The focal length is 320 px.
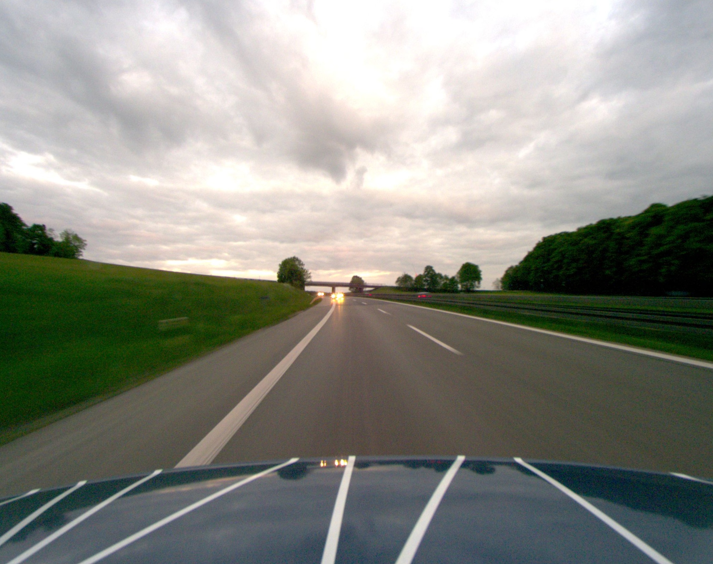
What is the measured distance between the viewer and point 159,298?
41.4 ft

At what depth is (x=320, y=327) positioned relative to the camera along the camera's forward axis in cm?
1493

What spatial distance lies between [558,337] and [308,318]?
13.7m

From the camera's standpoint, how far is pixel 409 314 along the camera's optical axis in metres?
20.4

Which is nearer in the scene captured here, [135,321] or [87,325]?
[87,325]

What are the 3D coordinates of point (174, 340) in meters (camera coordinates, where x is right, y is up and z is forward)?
(-5.35, -1.72, 9.39)

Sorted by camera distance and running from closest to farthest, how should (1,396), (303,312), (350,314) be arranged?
(1,396), (350,314), (303,312)

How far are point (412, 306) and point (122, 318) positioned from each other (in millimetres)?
23687

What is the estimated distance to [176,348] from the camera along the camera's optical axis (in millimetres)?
7724

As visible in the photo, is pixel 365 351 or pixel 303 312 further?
pixel 303 312

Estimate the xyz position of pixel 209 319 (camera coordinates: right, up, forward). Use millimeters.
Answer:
(-6292, -1621, 13649)

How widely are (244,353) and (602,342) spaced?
996cm

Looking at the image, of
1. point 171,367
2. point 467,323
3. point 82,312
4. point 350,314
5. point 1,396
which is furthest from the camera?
point 350,314

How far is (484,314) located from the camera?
60.5 feet

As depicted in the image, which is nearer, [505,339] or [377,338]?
[505,339]

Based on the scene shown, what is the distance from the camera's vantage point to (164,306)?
12390 millimetres

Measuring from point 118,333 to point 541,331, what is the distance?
43.9 ft

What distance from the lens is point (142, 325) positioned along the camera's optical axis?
951 centimetres

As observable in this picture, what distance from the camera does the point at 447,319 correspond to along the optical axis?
652 inches

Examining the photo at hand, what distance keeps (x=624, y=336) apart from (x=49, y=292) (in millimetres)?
17032

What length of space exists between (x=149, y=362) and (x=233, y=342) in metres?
3.27

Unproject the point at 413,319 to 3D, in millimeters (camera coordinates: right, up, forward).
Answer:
(3119, -2036, 17637)

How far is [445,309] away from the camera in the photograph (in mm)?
23475
